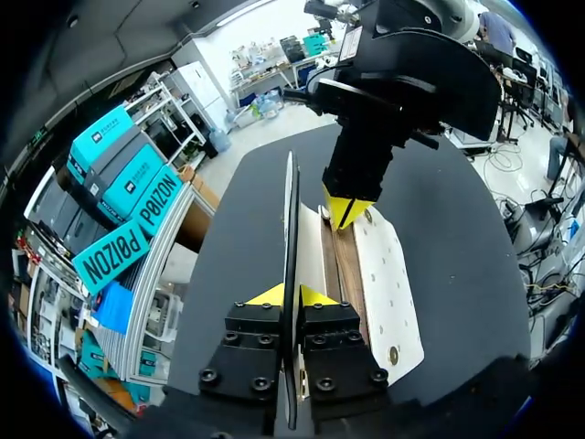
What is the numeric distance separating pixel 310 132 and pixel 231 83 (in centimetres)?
436.2

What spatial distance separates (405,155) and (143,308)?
3.248ft

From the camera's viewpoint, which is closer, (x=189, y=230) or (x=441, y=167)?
(x=441, y=167)

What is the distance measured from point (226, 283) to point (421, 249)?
381mm

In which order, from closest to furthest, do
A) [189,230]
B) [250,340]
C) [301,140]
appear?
[250,340] → [301,140] → [189,230]

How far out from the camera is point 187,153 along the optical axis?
3310mm

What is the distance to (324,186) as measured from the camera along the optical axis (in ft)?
0.546

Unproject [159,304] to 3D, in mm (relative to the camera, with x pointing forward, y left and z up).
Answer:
(901, 818, -531)

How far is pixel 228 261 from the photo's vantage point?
41.9 centimetres

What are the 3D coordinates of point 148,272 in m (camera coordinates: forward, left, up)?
(0.602, 0.580, -0.218)

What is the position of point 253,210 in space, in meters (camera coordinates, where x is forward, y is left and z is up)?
(0.492, 0.099, 0.019)

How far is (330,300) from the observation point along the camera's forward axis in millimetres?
95

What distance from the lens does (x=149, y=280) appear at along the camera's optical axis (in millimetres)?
594

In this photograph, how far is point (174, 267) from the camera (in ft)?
3.479

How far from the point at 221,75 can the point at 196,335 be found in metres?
4.828

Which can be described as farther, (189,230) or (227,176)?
(227,176)

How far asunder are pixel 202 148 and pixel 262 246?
3687mm

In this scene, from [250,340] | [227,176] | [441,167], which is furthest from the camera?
[227,176]

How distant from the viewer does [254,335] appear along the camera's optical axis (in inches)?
2.90

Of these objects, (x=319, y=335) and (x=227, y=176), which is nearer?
(x=319, y=335)

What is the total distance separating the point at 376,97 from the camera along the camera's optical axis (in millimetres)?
93

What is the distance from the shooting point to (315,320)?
7.7 centimetres

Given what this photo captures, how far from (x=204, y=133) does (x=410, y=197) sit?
3.887m
